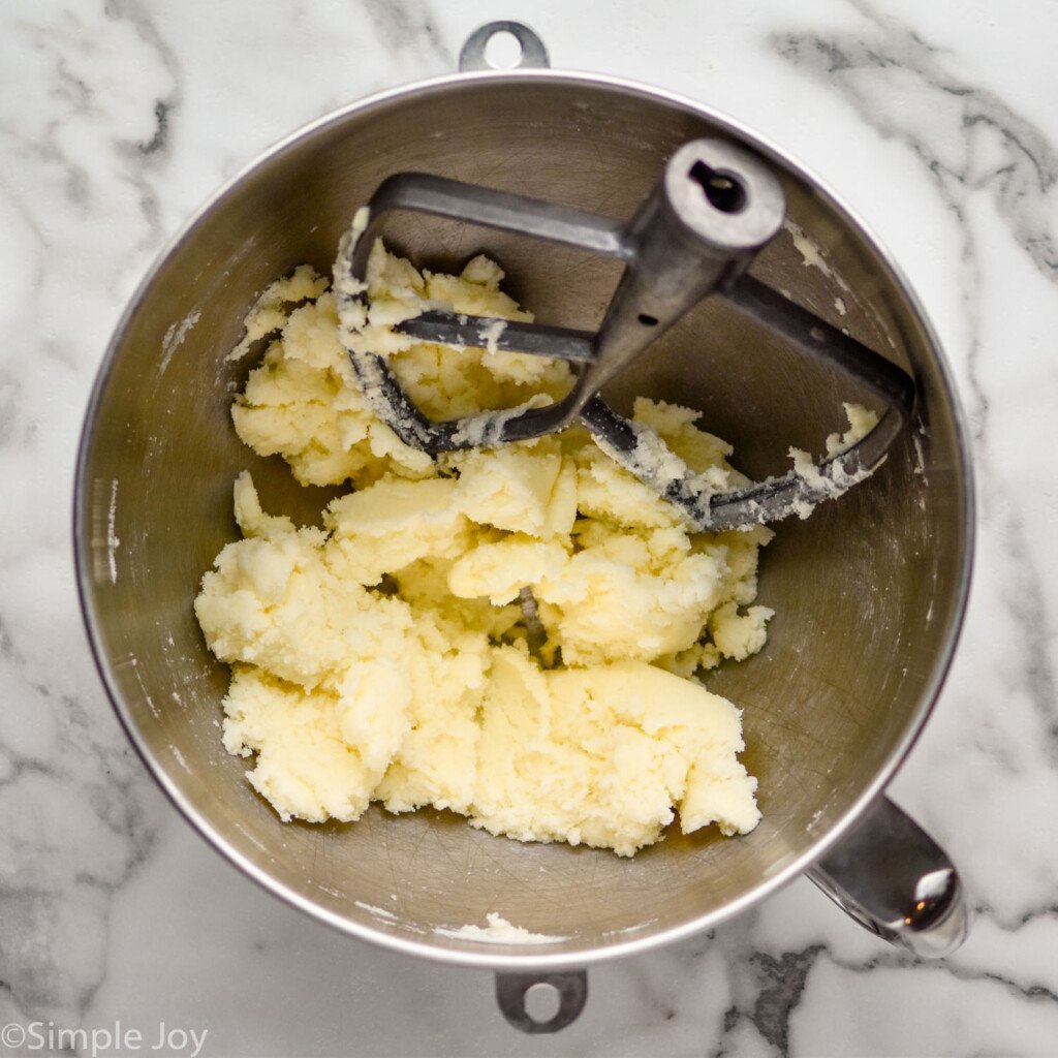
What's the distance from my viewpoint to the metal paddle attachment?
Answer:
37.8 centimetres
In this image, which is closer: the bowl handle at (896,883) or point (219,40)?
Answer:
the bowl handle at (896,883)
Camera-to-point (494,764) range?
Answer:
46.6 centimetres
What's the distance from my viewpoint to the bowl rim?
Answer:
41.7 centimetres
